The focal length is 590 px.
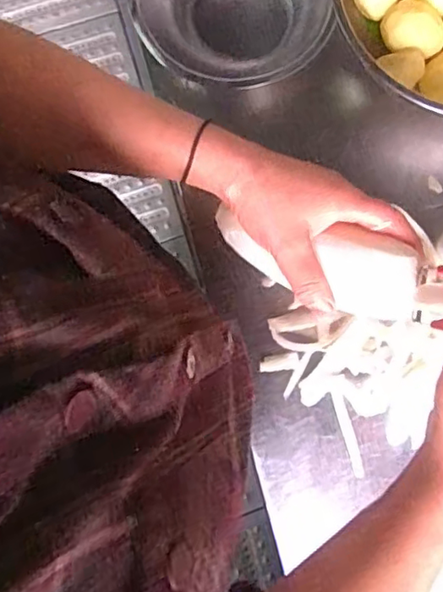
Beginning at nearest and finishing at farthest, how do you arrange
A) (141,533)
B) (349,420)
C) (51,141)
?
(141,533) < (51,141) < (349,420)

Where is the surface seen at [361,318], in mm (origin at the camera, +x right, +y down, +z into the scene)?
(118, 18, 497)

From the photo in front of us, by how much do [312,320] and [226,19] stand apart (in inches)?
12.02

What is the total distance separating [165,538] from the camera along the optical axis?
0.255m

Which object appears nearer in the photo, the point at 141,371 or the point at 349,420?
the point at 141,371

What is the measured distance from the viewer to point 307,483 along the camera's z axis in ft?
1.682

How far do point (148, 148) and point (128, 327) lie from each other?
14.0 centimetres

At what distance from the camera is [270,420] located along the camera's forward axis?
52.1 centimetres

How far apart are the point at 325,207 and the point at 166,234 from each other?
152mm

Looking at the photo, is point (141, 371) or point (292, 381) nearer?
point (141, 371)

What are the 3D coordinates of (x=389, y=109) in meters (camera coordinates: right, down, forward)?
(0.169, -0.188, 0.560)

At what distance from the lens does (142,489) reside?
0.828ft

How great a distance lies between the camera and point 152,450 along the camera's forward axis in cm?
26.4

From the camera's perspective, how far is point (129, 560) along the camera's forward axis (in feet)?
0.785

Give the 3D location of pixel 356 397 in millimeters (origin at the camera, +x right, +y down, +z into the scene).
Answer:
(114, 82, 505)

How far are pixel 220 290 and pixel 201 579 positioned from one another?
286 mm

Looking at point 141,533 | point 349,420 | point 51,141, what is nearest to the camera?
point 141,533

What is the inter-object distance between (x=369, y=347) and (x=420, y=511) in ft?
0.611

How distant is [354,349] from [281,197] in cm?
18.9

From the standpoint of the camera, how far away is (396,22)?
0.477 metres

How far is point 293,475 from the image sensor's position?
1.693 ft

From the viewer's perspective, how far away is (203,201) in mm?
517
